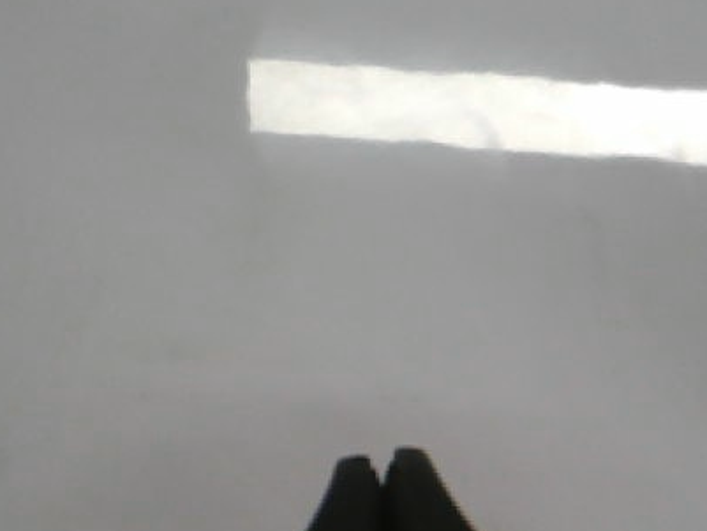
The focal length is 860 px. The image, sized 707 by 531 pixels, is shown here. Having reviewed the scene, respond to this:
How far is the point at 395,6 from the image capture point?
0.741ft

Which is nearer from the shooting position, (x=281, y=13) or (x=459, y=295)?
(x=459, y=295)

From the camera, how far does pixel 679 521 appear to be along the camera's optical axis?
0.186 meters

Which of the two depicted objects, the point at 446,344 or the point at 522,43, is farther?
the point at 522,43

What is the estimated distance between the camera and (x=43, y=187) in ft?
0.700

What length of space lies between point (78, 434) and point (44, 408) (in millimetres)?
10

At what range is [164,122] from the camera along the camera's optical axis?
21.8cm

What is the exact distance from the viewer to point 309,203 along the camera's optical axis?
0.210 m

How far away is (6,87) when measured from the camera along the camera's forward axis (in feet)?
0.729

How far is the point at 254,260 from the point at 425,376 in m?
0.049

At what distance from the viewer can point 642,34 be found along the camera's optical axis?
22.0 cm

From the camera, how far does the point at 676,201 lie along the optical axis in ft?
0.677

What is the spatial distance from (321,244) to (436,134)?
39 millimetres

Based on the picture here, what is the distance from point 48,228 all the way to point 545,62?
5.08 inches

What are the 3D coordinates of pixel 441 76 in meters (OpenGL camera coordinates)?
(0.022, 0.048, -0.218)

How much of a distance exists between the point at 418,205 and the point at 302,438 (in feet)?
0.203

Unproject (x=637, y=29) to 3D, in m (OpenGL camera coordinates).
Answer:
(0.072, 0.060, -0.221)

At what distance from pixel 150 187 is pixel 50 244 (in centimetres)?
2.7

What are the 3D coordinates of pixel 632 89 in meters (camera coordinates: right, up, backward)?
(0.069, 0.044, -0.214)

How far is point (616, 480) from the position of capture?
189 millimetres

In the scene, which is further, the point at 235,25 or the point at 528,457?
the point at 235,25
